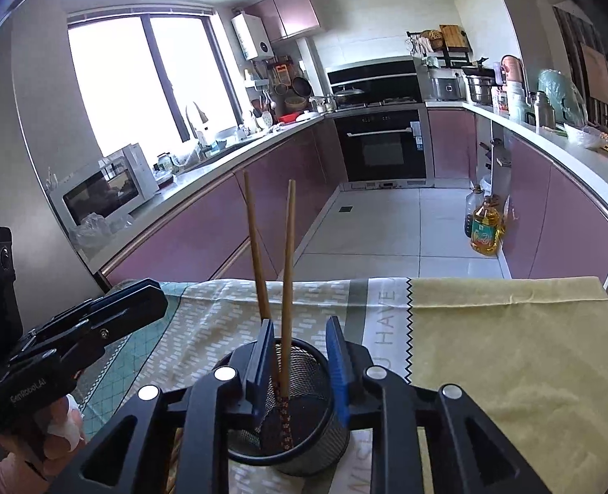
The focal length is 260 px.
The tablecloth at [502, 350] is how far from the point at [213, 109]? It comes to 232.6 centimetres.
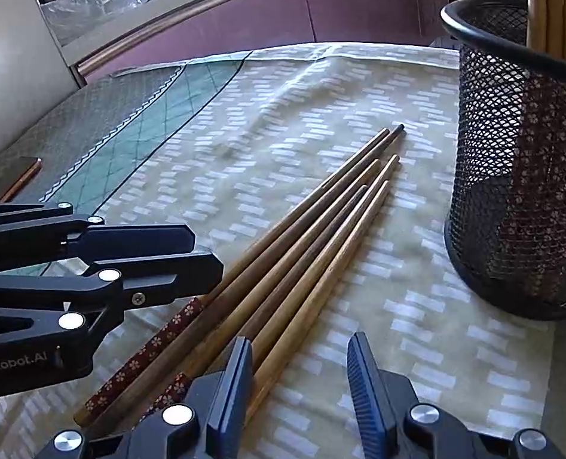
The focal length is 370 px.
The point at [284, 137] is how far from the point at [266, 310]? It comes to 13.2 centimetres.
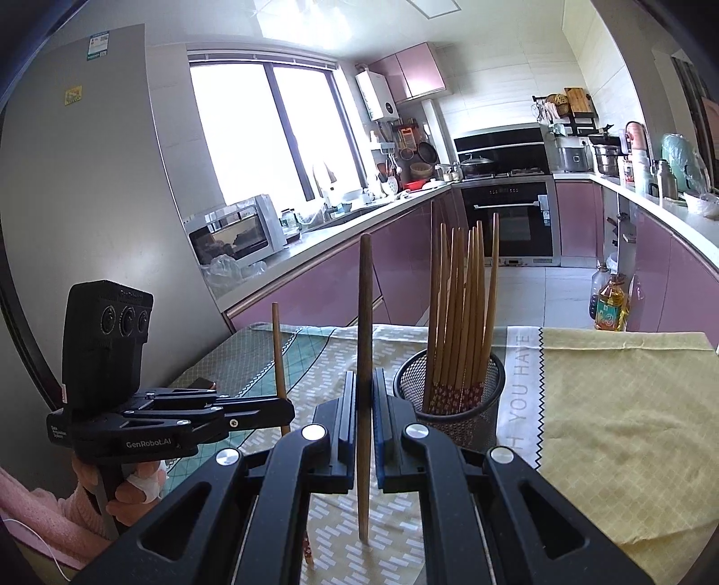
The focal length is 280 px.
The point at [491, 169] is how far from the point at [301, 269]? It comes to 206.0 centimetres.
